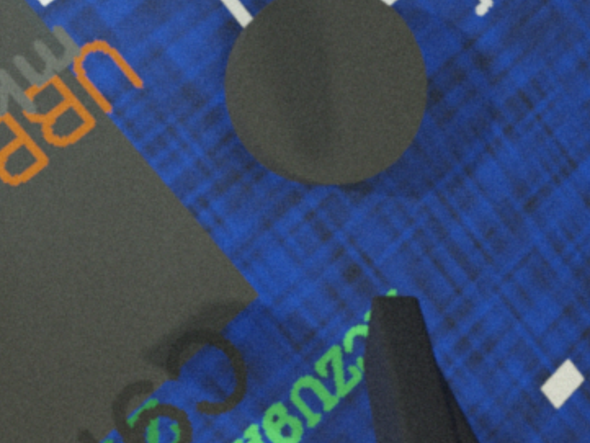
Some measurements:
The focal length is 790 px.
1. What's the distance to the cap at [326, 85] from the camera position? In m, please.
about 0.171m
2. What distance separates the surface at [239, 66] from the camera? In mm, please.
about 165mm
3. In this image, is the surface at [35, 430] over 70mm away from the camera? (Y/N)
Y
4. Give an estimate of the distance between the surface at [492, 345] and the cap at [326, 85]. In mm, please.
about 78mm
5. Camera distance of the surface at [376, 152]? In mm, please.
about 176mm
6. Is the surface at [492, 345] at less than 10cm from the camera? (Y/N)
N
